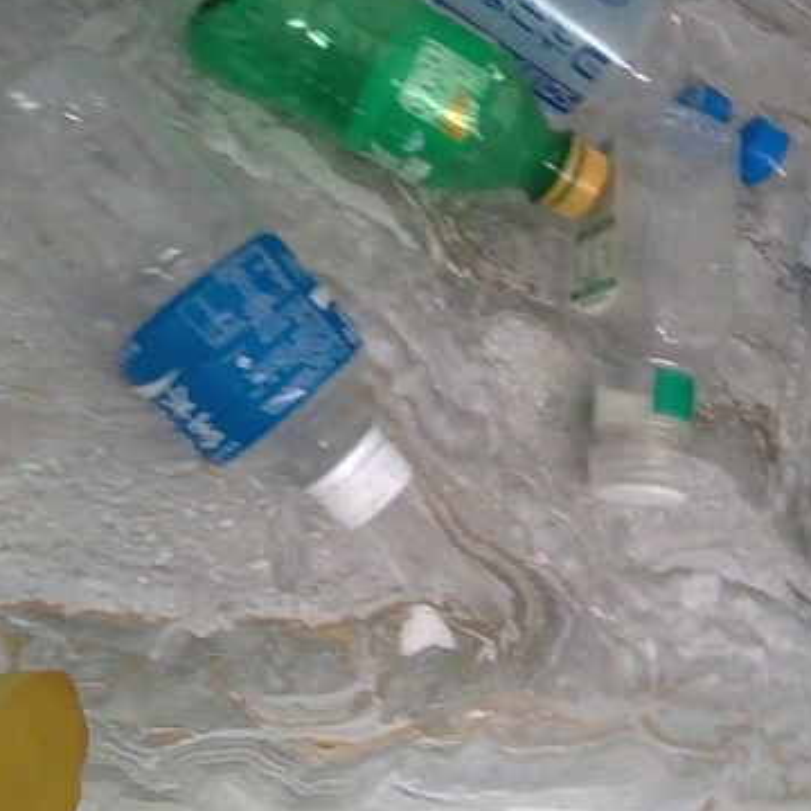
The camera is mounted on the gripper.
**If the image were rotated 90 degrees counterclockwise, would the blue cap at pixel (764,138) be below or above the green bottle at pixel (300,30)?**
above

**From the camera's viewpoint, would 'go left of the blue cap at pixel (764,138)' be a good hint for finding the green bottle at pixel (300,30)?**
yes

